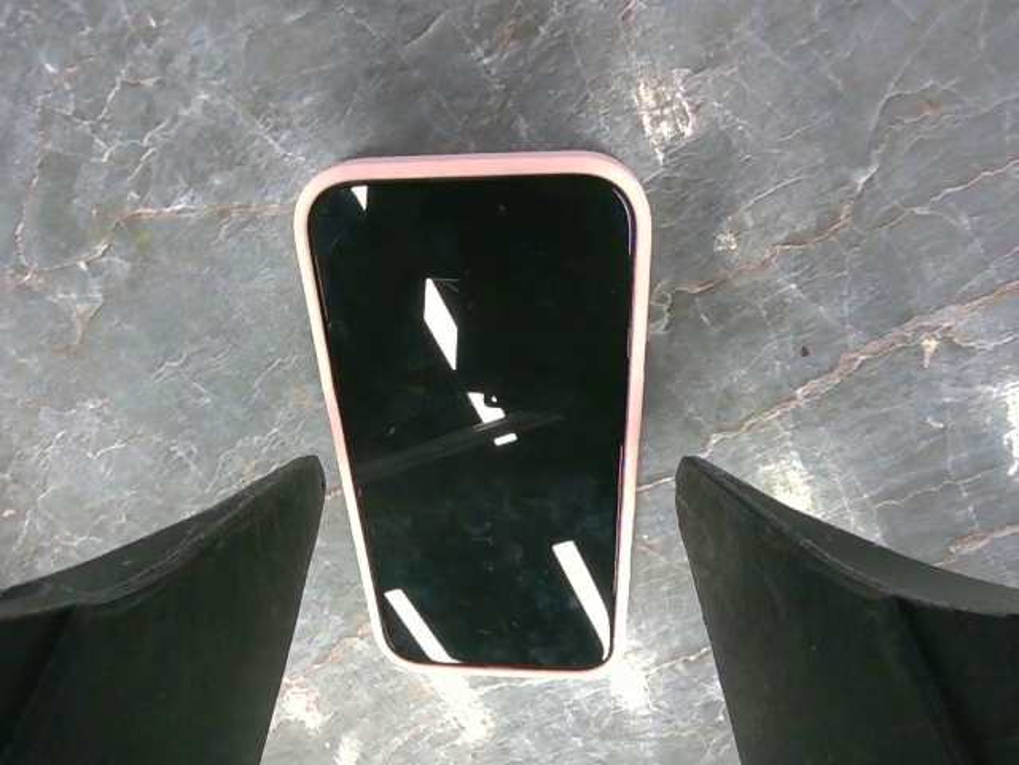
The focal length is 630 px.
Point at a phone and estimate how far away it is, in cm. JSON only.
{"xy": [475, 282], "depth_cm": 13.5}
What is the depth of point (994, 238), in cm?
13.4
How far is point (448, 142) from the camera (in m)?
0.133
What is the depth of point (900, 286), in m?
0.140
